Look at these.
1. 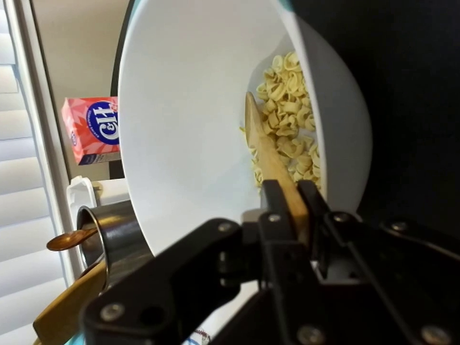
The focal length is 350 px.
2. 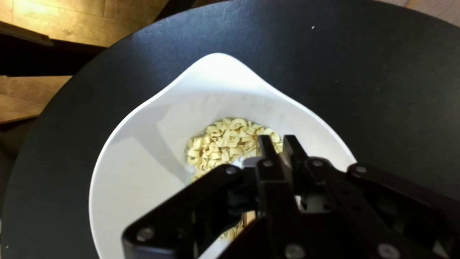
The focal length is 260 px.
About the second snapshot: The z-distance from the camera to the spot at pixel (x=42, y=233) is 48.3 cm.
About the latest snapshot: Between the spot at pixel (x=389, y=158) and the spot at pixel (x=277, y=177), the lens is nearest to the spot at pixel (x=277, y=177).
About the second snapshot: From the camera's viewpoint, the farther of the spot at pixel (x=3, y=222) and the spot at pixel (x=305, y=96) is the spot at pixel (x=3, y=222).
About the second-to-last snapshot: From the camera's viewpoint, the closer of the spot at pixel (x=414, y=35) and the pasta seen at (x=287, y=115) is the spot at pixel (x=414, y=35).
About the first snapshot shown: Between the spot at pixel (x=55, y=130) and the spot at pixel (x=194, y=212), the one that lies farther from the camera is the spot at pixel (x=55, y=130).
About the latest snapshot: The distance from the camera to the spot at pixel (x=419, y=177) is 38.0 cm.
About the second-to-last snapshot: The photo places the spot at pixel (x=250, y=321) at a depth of 8.3 cm.
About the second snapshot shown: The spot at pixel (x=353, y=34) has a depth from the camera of 35.7 cm.
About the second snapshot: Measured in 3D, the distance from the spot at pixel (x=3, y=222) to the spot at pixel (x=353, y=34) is 67.4 cm.
